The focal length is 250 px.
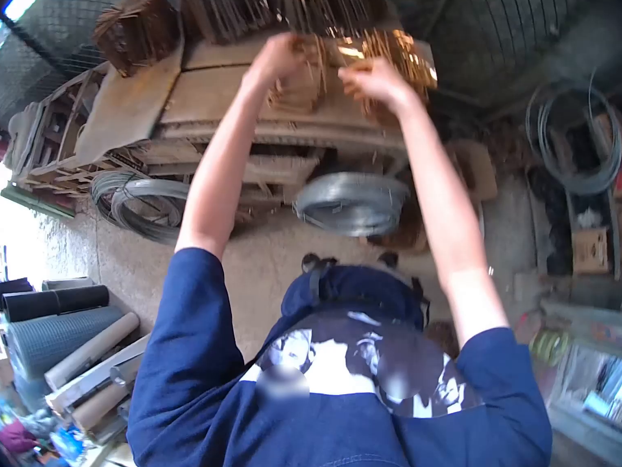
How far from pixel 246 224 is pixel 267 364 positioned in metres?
1.360

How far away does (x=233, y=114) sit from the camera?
0.289m

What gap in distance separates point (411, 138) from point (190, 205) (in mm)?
294

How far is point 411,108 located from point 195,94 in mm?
494

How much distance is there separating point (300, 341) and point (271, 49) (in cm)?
39.0

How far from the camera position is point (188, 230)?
0.273 meters

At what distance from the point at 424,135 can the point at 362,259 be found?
1285 mm

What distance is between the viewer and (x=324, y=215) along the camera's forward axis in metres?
0.951

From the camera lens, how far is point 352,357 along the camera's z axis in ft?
0.669

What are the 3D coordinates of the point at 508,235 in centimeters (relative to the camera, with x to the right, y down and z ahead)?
(154.8, 1.8, 151.6)

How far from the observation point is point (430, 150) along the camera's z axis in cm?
27.7

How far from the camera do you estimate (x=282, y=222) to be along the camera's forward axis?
1501 millimetres

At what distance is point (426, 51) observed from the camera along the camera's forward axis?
19.22 inches

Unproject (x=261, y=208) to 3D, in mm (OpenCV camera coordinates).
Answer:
(-297, -148, 1493)

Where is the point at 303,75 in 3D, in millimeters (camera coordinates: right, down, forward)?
(-17, -336, 455)

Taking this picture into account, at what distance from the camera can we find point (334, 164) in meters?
0.795

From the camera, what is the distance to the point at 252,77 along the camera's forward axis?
292 millimetres

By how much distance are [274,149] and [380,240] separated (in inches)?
34.76
